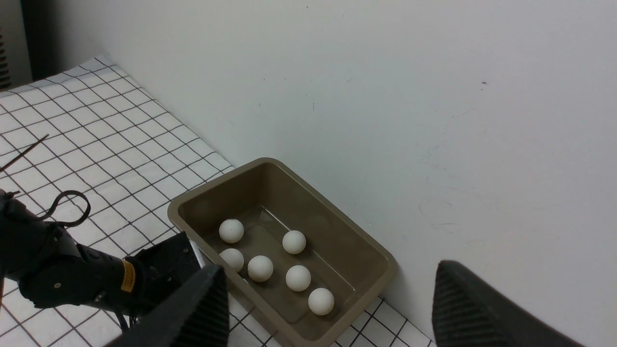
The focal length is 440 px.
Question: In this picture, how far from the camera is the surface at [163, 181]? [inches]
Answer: 30.7 inches

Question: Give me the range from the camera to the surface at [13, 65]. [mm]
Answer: 1006 millimeters

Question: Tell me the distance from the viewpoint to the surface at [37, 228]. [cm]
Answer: 37.2 centimeters

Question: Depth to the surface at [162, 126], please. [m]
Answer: 0.883 meters

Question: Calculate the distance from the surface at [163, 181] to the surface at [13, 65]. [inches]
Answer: 21.7 inches

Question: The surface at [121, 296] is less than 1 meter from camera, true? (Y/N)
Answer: Y

